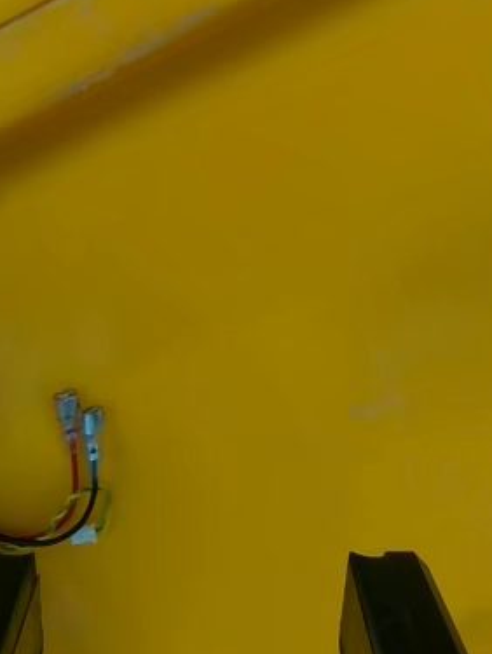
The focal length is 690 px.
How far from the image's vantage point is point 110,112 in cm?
18.6

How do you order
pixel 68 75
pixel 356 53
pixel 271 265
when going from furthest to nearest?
pixel 271 265
pixel 356 53
pixel 68 75

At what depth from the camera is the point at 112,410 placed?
22.6 centimetres

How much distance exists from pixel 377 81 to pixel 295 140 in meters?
0.028

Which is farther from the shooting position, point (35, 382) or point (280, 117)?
point (35, 382)

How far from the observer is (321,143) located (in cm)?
19.4

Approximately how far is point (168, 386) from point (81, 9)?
0.131 metres

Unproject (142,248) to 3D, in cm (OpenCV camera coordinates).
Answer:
(-3.1, -2.4, 20.4)

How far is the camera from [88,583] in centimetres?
25.5

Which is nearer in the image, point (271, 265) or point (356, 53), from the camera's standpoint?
point (356, 53)

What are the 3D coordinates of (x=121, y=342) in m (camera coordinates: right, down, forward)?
(-0.039, 0.005, 0.216)

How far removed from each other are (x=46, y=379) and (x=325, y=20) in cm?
13.7

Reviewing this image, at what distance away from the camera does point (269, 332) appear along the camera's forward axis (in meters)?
0.218

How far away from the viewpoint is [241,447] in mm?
234

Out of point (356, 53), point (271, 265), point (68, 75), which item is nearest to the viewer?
point (68, 75)

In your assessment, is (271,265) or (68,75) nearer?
(68,75)

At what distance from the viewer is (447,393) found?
0.230 meters

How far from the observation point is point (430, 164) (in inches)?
7.82

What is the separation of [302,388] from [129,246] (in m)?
0.072

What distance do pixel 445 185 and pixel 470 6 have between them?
0.050 metres

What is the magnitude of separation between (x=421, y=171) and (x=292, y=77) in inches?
1.84

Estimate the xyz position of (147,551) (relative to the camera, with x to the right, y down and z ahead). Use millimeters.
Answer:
(-35, 78, 250)

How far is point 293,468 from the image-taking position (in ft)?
0.784
